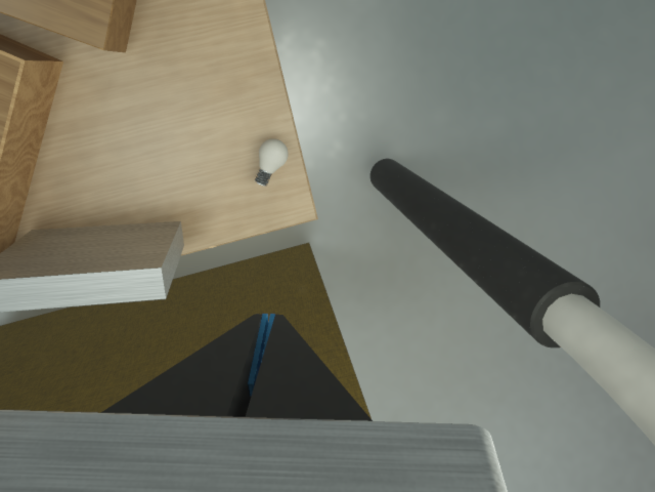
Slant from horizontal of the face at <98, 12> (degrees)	0
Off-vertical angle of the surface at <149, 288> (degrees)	90
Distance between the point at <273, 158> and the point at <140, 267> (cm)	14.7
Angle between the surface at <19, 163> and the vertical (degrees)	0
